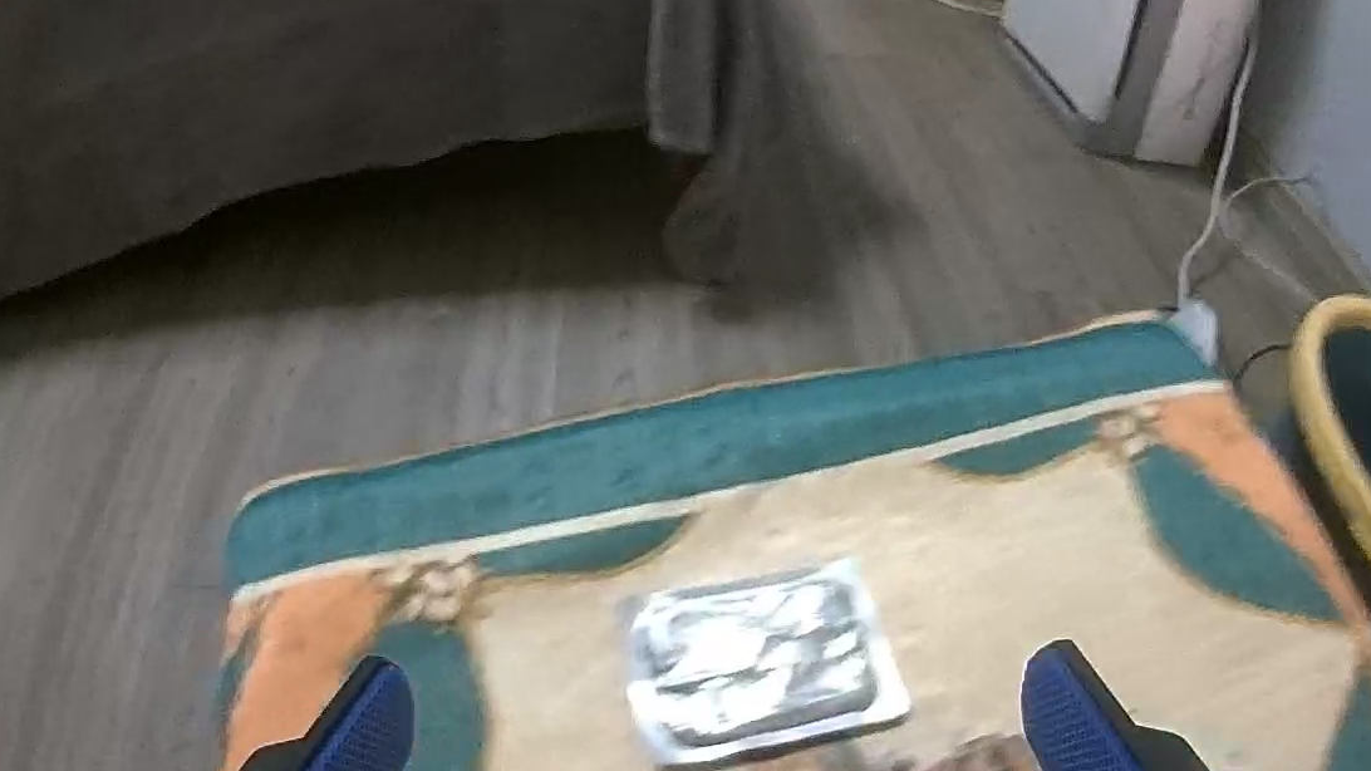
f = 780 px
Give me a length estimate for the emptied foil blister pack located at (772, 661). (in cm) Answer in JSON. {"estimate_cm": 10.0}
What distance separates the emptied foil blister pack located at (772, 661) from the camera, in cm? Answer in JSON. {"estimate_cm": 27.6}
